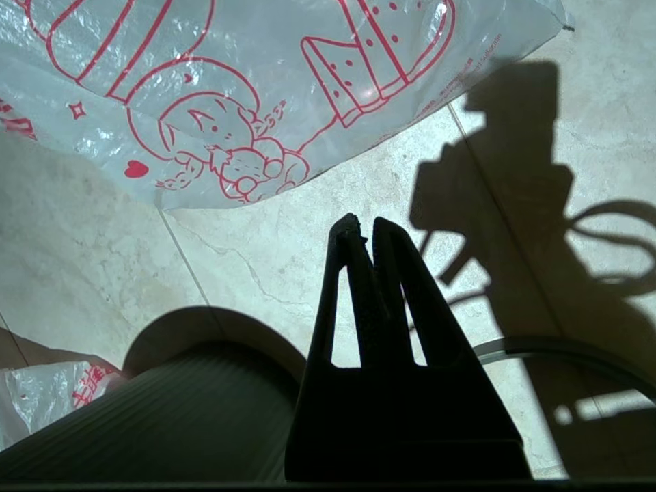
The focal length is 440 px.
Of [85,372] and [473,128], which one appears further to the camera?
[85,372]

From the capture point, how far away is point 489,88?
0.34 metres

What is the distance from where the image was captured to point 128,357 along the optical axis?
0.52 metres

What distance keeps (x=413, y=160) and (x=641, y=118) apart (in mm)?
167

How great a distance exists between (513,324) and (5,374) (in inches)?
21.52

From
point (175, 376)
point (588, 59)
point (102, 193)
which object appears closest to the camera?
point (588, 59)

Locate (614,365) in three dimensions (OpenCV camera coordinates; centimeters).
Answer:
(23.1, 9.6, 34.4)

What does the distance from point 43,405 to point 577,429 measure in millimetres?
560

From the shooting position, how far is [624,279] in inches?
13.13

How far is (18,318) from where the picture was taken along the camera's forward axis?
0.55 m

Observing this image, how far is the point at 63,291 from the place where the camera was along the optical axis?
515mm

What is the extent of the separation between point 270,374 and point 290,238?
0.14 m

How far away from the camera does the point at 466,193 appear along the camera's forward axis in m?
0.36

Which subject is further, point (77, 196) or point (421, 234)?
point (77, 196)

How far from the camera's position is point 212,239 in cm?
44.7

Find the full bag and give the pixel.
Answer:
[225,96]

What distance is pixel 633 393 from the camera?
347mm

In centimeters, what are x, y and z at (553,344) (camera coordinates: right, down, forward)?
(18.8, 8.2, 35.9)
